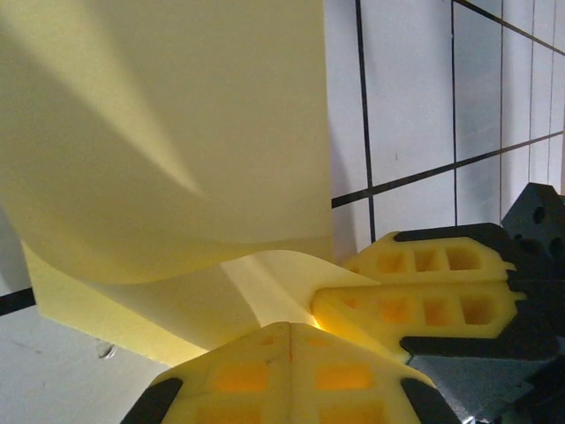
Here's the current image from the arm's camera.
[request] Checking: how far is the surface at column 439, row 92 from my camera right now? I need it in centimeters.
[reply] 20.1
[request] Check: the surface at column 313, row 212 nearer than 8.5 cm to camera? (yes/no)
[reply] No.
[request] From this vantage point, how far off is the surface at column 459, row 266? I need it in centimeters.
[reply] 12.6
